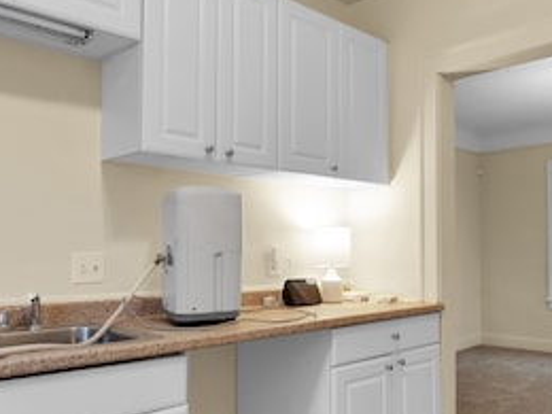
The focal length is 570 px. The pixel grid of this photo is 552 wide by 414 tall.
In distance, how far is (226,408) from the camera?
98.9 inches

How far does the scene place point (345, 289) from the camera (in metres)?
2.83

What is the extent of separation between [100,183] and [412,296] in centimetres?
150

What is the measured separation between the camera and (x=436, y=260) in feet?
8.76

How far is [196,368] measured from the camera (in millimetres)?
2444

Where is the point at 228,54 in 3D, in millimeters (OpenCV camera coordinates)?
(-156, -555, 2281)

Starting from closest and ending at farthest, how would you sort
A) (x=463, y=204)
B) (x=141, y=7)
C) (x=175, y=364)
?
1. (x=175, y=364)
2. (x=141, y=7)
3. (x=463, y=204)

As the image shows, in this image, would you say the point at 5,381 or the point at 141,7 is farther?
the point at 141,7

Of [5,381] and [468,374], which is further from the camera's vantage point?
[468,374]

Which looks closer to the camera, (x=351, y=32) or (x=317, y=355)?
(x=317, y=355)

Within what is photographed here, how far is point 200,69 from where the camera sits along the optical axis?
2.20 m

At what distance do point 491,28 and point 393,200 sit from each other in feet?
2.97

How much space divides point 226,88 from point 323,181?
749mm

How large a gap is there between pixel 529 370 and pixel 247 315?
3.83 m

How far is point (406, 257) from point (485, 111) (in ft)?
10.5

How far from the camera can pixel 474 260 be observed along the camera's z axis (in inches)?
254

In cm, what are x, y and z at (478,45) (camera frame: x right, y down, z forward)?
(94, -72, 261)

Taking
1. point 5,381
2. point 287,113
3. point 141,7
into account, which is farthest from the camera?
point 287,113

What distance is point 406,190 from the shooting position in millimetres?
2833

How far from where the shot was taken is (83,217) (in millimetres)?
2205

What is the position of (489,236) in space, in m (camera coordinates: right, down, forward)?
(2.58, 0.36, 6.52)

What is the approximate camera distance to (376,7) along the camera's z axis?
3119mm

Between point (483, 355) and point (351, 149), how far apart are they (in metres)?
4.07
